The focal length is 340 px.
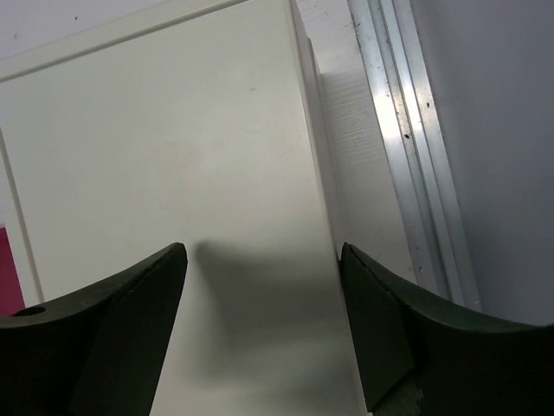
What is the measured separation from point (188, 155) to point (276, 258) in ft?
0.20

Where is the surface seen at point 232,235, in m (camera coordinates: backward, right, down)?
(-0.152, -0.020, 0.010)

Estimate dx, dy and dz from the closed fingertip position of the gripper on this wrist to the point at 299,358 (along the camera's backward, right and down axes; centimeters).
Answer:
(-0.3, 1.7, 4.9)

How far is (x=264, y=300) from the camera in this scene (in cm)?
15.3

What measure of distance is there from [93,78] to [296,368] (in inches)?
6.44

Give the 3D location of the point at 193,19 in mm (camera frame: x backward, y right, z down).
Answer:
(-146, -36, -84)

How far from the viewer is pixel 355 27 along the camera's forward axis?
27.8cm

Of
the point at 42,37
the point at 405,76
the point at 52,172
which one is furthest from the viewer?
the point at 42,37

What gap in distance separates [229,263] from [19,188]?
120 millimetres

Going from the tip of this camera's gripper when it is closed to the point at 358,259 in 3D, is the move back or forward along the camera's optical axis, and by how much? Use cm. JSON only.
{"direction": "back", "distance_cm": 2.9}

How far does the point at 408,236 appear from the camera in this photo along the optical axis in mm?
304

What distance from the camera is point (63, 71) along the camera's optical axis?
0.525ft

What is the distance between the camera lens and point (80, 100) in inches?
6.28

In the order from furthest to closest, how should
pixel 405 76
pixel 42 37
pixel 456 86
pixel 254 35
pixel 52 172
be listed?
pixel 42 37 → pixel 405 76 → pixel 456 86 → pixel 52 172 → pixel 254 35

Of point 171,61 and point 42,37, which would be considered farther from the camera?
point 42,37

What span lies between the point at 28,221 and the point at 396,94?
0.948ft

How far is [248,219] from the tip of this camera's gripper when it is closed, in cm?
1.5

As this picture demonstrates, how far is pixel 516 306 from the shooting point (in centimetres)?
25.5

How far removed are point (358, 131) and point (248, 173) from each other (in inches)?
6.65

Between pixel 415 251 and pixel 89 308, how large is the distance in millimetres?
284

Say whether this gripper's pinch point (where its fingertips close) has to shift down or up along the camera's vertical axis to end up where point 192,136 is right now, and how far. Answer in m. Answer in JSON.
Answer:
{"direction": "up", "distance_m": 0.051}

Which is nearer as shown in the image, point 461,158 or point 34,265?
point 34,265

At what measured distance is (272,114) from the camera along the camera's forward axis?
145 millimetres

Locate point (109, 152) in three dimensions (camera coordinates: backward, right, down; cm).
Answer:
(-16.0, -7.9, -2.9)

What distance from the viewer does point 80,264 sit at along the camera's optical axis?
171 mm

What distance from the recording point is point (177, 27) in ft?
0.48

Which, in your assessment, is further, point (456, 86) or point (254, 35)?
point (456, 86)
